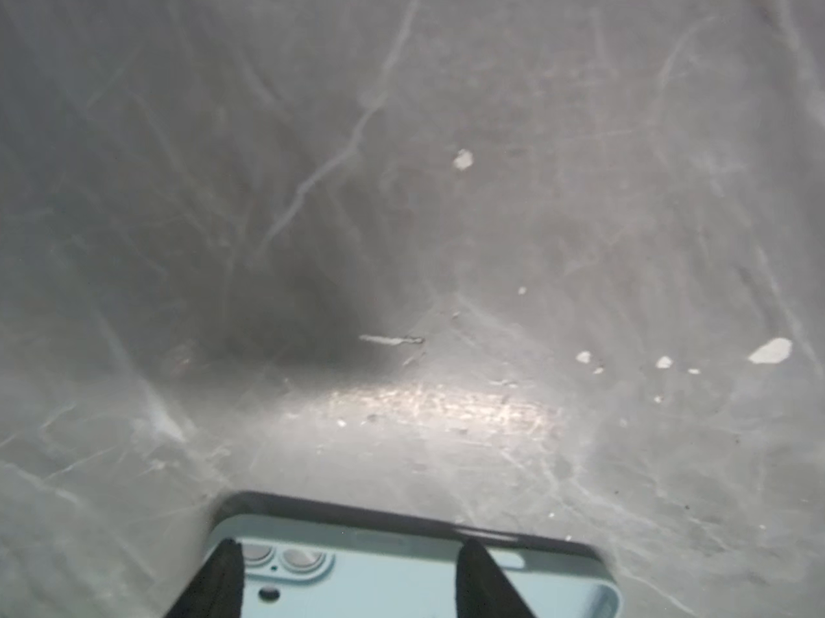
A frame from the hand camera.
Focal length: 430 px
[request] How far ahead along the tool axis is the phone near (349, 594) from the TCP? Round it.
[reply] 4 cm
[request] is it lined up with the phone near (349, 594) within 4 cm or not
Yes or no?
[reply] no
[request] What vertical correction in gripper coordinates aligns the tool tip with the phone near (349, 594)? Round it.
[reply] down by 7 cm
